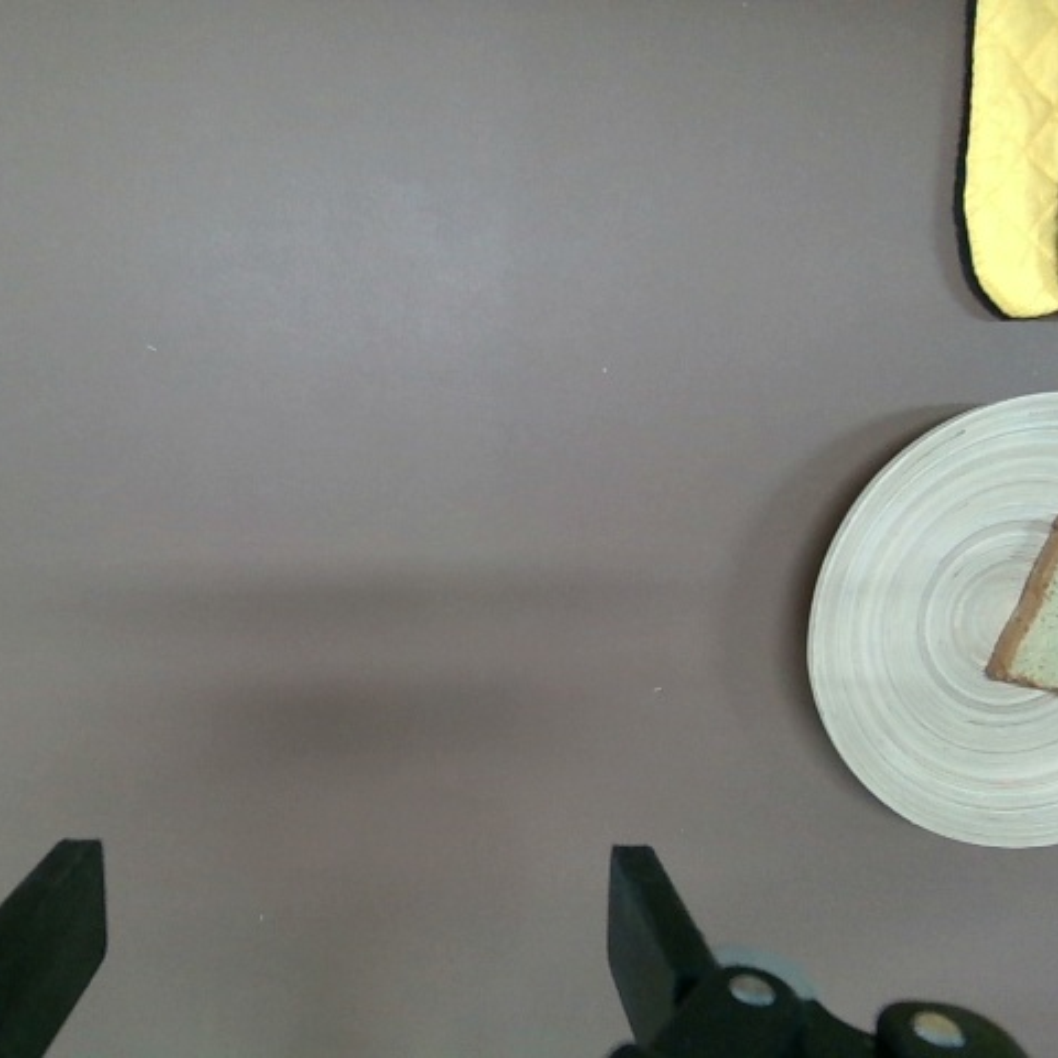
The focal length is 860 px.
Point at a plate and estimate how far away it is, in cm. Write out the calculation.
Pixel: (988, 761)
Edges: (959, 417), (959, 838)
Apparent size = 838 - 417 = 421 px
Actual size ≈ 27.6 cm
Distance = focal length * actual size / apparent size = 860 * 27.6 / 421 = 56.4 cm
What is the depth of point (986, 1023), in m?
0.095
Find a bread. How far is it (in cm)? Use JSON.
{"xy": [1056, 640], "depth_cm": 54.4}
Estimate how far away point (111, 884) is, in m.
0.578
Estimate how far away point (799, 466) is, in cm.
54.8
